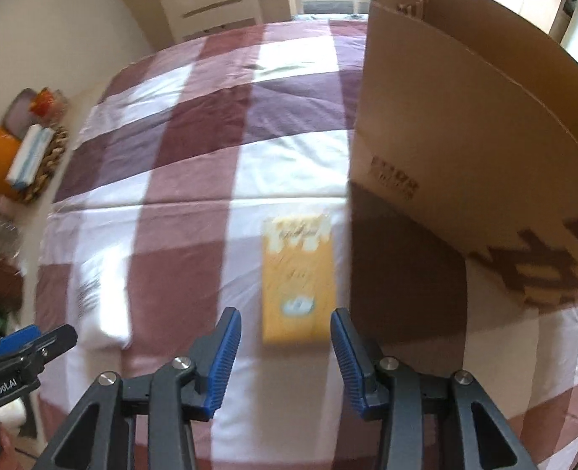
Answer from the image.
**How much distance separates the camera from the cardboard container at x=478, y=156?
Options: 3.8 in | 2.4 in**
3.8 in

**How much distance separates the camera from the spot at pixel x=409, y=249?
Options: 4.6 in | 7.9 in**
7.9 in

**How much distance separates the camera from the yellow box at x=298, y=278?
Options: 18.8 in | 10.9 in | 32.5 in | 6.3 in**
6.3 in

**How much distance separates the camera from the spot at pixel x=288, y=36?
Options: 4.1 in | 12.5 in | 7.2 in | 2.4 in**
12.5 in

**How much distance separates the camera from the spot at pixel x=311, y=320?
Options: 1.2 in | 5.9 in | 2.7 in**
5.9 in

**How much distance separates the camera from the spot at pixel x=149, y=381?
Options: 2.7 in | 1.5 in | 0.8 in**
2.7 in

